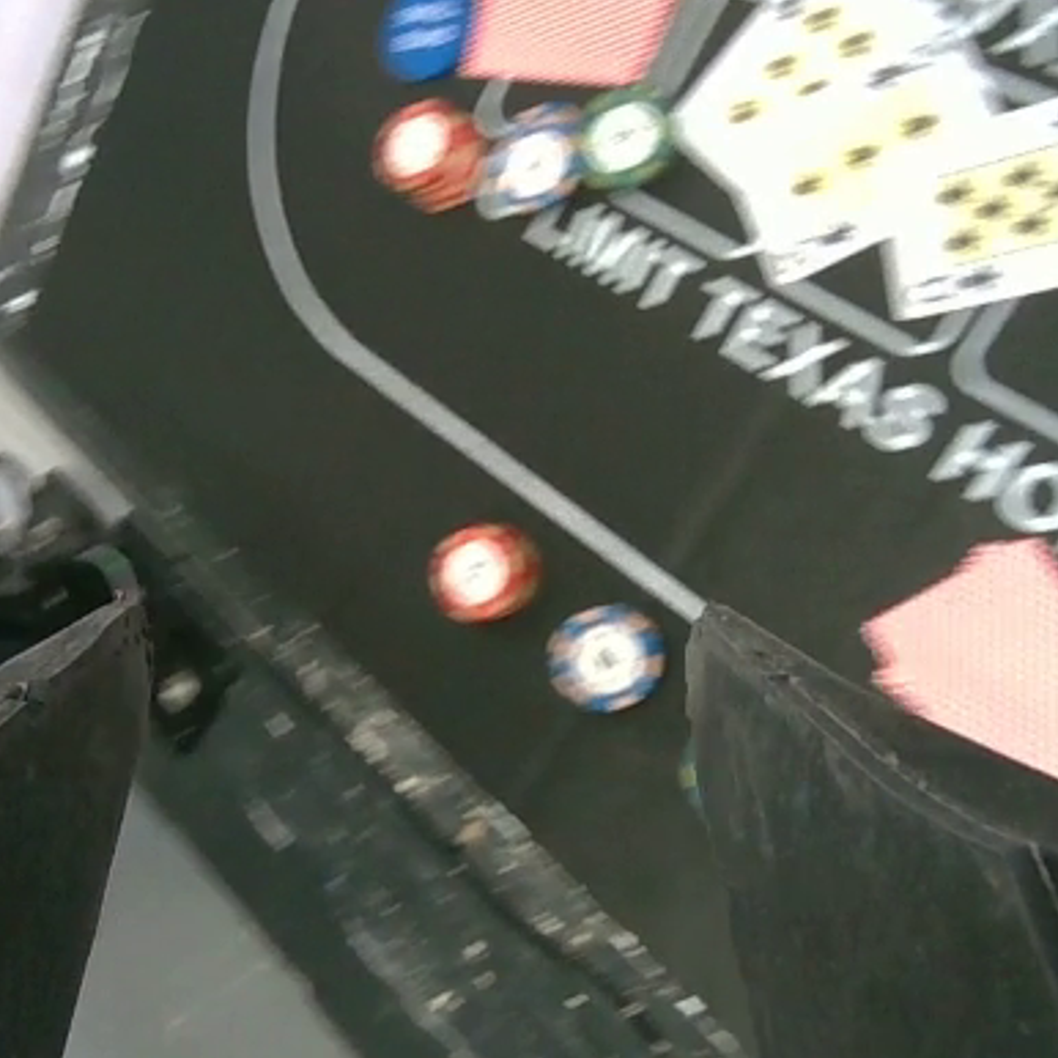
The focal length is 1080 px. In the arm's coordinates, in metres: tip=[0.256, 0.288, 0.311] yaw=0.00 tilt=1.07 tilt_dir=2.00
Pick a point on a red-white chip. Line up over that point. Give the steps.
Red-white chip: pixel (486, 568)
Where the gripper would land: (914, 584)
Gap right in the image ≈ -0.168 m
Gap up in the image ≈ 0.004 m
Image right, in the arm's axes = (cos(yaw), sin(yaw)) = (cos(0.00), sin(0.00)) = (1.000, 0.000)
Image up, in the arm's axes = (-sin(yaw), cos(yaw)) = (0.000, 1.000)
Move = gap right × image right + gap up × image up = -0.168 × (1.000, 0.000) + 0.004 × (0.000, 1.000) = (-0.168, 0.004) m
Goal = tip + move = (0.256, 0.288) + (-0.168, 0.004) = (0.088, 0.292) m
Length of the move = √((-0.168)² + 0.004²) = 0.168 m
Lined up before the move (within 0.02 m)? 0.168 ≥ 0.02, so no
